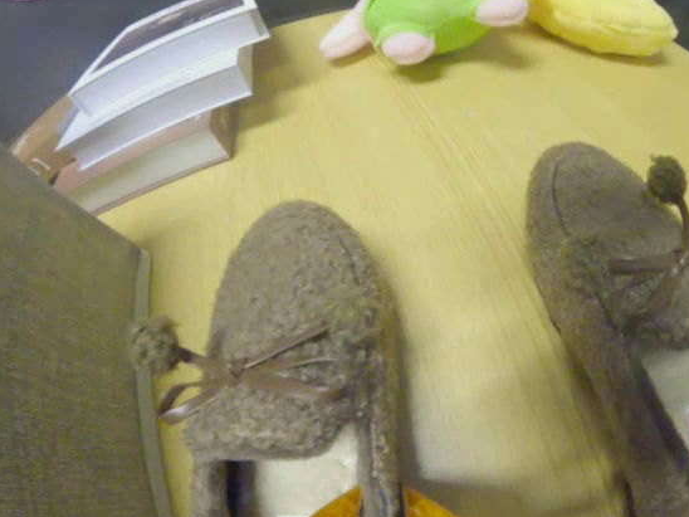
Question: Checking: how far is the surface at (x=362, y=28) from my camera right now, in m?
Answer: 0.345 m

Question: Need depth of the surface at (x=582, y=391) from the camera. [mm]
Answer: 152 mm

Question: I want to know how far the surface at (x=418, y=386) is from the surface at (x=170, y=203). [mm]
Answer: 256 mm

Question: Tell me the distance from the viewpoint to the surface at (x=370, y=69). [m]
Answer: 0.379 m

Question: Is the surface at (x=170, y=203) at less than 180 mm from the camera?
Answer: no

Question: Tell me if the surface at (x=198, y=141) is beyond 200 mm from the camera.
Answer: yes

